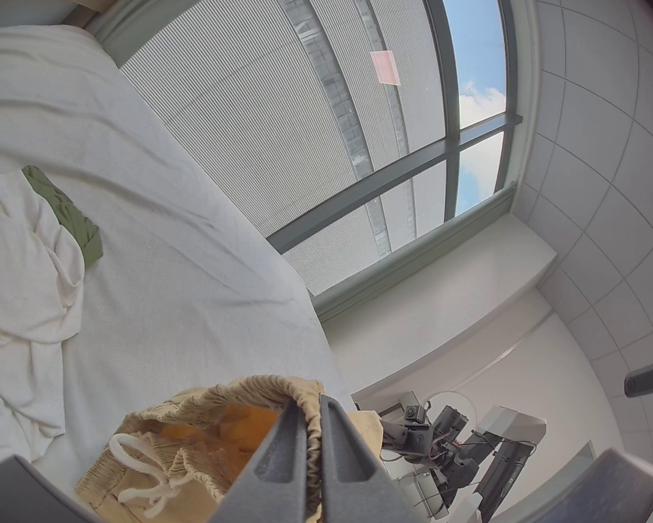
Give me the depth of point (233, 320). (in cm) 48 cm
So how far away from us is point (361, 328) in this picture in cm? 205 cm
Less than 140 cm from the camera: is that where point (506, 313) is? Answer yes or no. no
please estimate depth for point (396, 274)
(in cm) 208 cm
